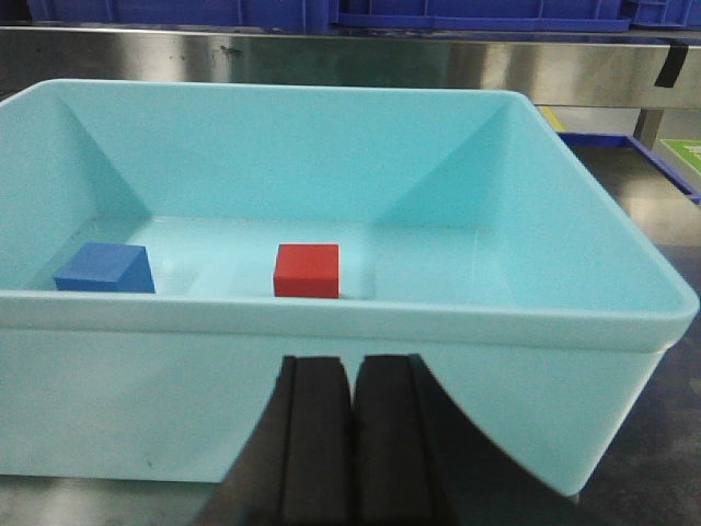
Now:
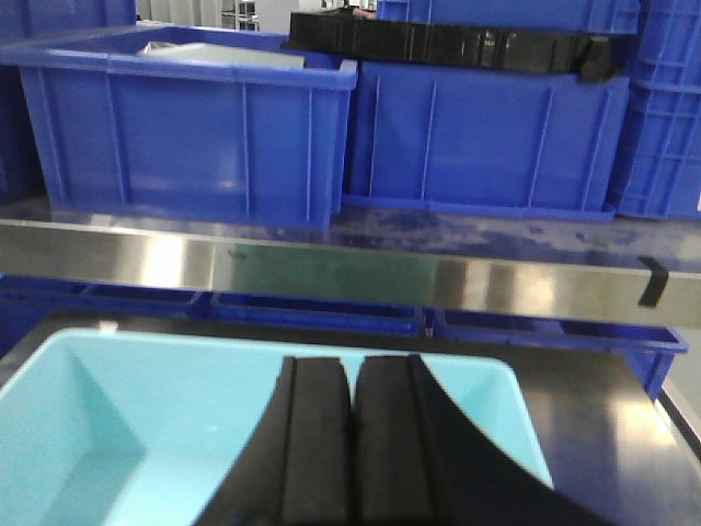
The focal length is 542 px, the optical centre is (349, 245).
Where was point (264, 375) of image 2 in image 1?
[267, 122]
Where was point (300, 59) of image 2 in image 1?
out of view
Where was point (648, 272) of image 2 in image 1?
[667, 46]
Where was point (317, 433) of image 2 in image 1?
on the gripper
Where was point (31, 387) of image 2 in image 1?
[23, 123]
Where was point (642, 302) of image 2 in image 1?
[659, 82]
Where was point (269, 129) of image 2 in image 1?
out of view
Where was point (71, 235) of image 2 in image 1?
[56, 37]
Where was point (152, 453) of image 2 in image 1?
[159, 219]
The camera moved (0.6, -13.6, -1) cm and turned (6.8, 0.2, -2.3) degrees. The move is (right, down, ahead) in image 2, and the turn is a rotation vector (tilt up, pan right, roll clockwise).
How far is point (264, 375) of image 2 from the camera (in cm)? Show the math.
Match in image 1: (267, 122)
Lens distortion: small
With the camera's turn undone = (267, 122) rotated by (-6.8, -0.2, 2.3) degrees = (270, 185)
Shift in y = 185 − 375 = -190 px
Pixels from centre = 185 − 245 = -60 px
Depth = (focal length × move down − pixels from centre × move ahead) / shift = (542 × (-13.6) − (-60) × (-1)) / (-190) = (-7371.2 − 60) / (-190) = -7431.2 / (-190) = 39.1 cm
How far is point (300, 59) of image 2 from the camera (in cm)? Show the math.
Match in image 1: out of view, so can't triangulate
Estimated depth ≈ 57.6 cm
